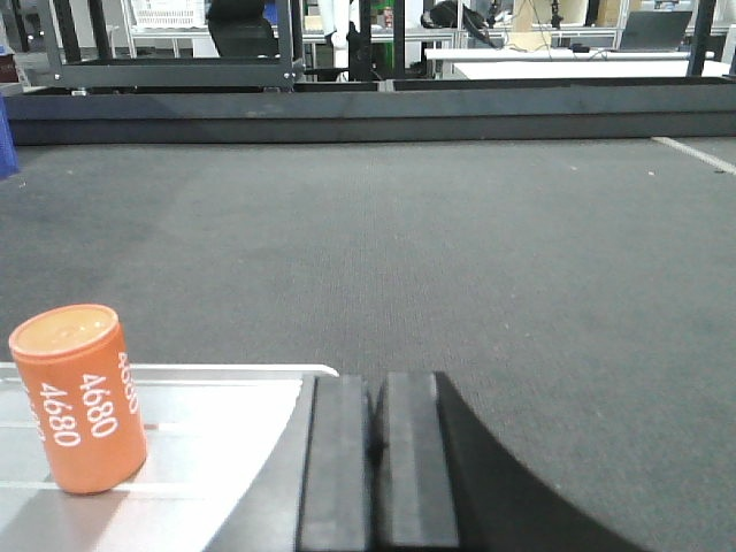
Please estimate the real-world length of the orange capacitor at x=81, y=397, taking its longest visible dimension. (Unit: cm) Roughly is fine. Write numbers in words.

nine centimetres

Give the depth of the orange capacitor at x=81, y=397 relative to the camera. (Unit: cm) Roughly is fine. Write numbers in words.

twenty-six centimetres

